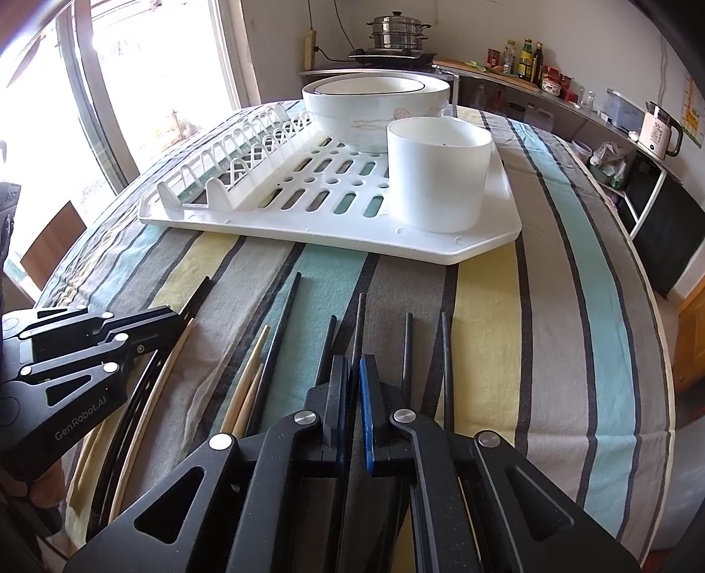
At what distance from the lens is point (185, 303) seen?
164mm

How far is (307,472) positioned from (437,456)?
36mm

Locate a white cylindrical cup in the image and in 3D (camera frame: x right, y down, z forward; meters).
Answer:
(438, 176), at (0.049, -0.066, 0.135)

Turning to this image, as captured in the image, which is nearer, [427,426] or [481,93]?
[427,426]

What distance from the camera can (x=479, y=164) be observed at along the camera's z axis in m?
0.129

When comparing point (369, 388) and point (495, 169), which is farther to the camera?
point (495, 169)

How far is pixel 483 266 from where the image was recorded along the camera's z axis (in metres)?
0.164

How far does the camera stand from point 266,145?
29.7 centimetres

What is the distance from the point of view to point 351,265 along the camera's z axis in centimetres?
17.1

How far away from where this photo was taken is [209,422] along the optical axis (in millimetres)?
117

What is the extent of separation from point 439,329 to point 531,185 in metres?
0.214

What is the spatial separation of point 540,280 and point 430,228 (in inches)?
3.43

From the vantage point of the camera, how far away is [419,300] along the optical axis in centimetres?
15.2

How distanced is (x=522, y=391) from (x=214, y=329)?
0.179 meters

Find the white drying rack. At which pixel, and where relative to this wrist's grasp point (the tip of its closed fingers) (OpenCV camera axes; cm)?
(331, 238), offset (-1.3, -7.2, 3.6)

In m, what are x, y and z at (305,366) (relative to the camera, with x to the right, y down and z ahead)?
(-0.023, 0.036, 0.133)

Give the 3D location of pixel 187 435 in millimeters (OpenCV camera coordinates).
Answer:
(-87, 74, 112)

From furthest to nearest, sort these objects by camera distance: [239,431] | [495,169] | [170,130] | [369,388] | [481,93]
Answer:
[170,130]
[481,93]
[495,169]
[239,431]
[369,388]

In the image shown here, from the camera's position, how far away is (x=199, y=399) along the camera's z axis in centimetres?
12.4
